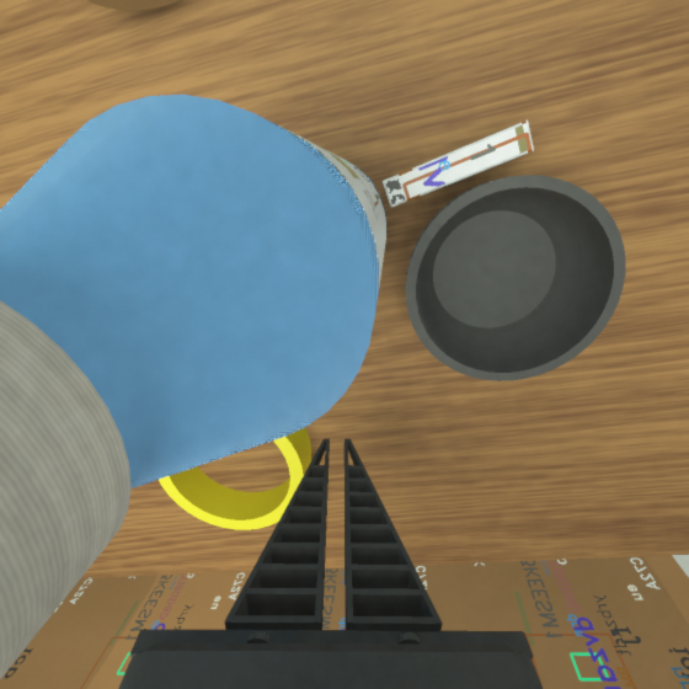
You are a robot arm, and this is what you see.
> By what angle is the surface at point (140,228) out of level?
62°
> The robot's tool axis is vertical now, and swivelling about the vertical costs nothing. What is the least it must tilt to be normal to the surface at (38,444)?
90°
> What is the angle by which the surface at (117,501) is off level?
90°
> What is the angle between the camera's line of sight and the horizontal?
67°
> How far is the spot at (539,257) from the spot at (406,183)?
0.077 m
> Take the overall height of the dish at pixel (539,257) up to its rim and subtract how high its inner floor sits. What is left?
0.031 m
